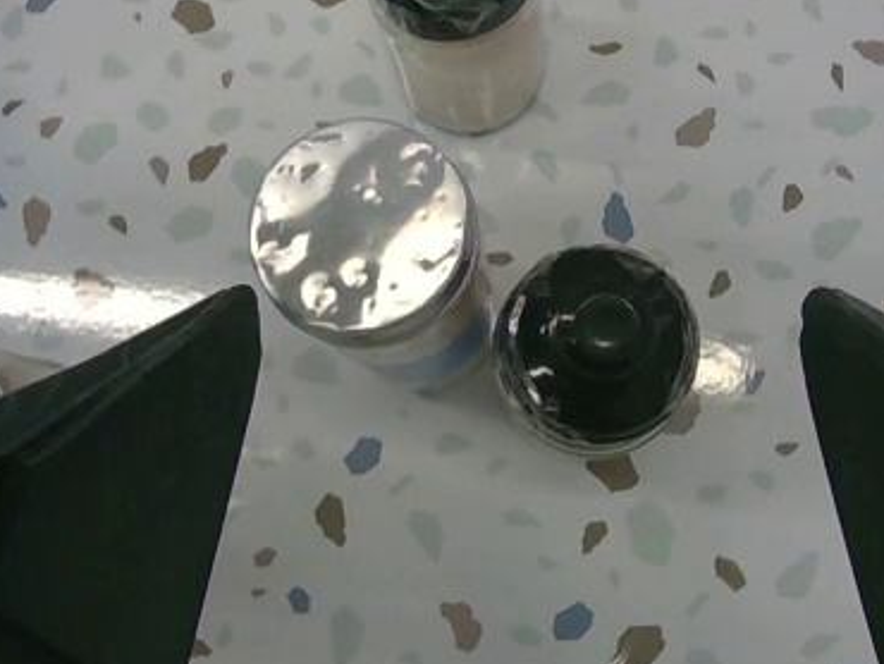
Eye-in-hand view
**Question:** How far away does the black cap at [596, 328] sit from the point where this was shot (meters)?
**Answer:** 0.24 m

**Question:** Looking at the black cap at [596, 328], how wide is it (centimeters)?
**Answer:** 6 cm

